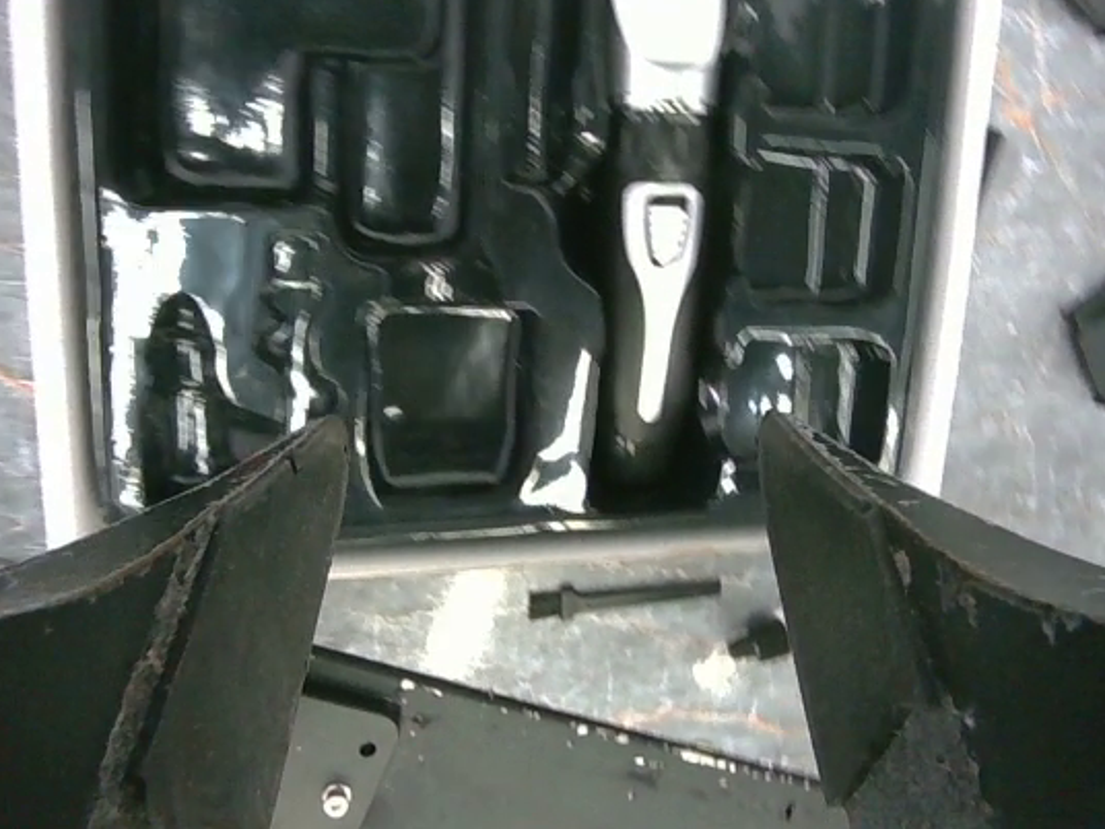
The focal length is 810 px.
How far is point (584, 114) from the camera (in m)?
0.242
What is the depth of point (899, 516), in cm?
9.3
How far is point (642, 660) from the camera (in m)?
0.331
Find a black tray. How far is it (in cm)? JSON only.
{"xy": [353, 102], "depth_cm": 24.8}
